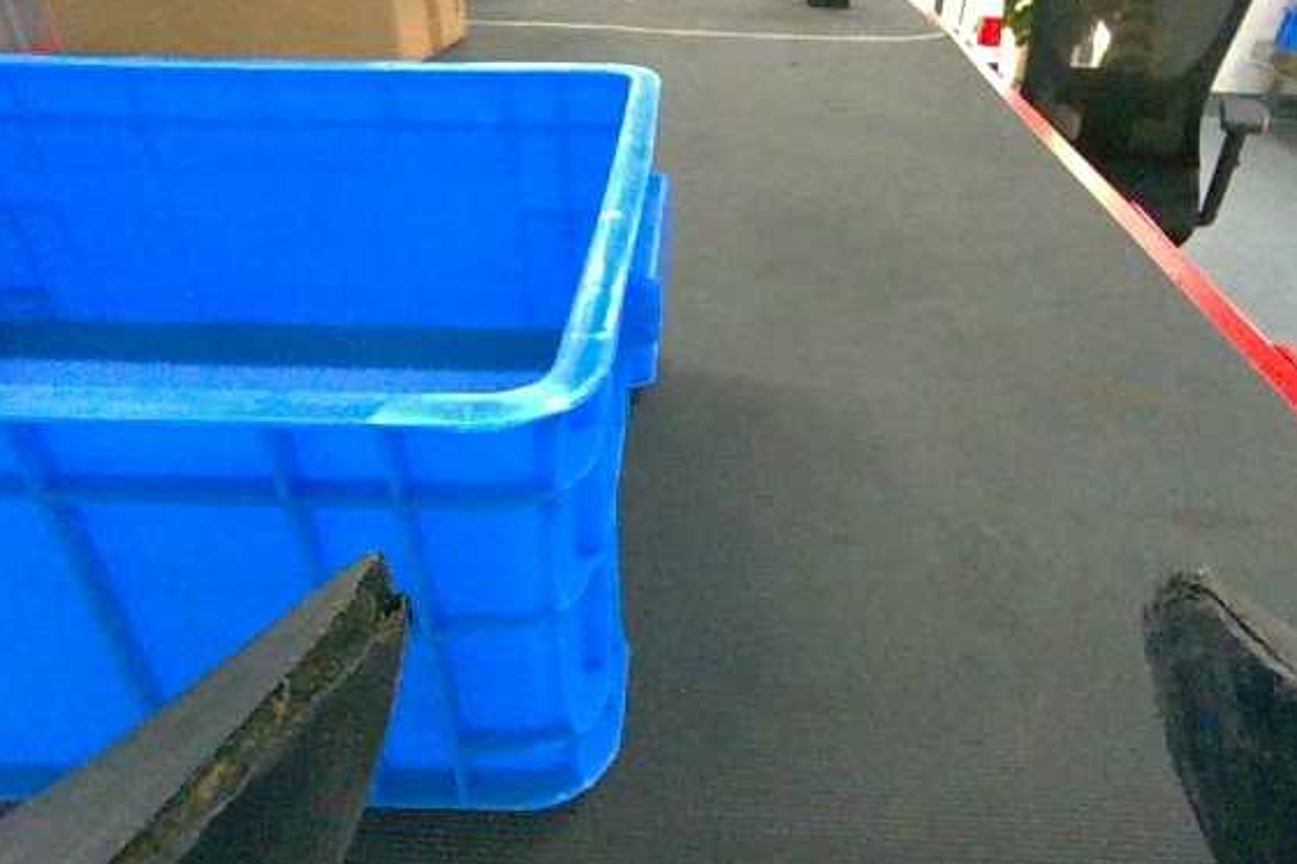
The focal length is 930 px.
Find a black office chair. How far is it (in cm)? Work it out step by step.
Pixel: (1145, 12)
Opposite edges: (1035, 3), (1232, 43)
Apparent size = sqrt((1232 - 1035)^2 + (43 - 3)^2) = 201 px
Physical size ≈ 44.8 cm
Distance = focal length * physical size / apparent size = 930 * 44.8 / 201 = 207.3 cm
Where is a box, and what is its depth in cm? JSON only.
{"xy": [288, 499], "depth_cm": 22.8}
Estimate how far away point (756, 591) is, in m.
0.394
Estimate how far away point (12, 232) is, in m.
0.526
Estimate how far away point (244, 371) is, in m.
0.515
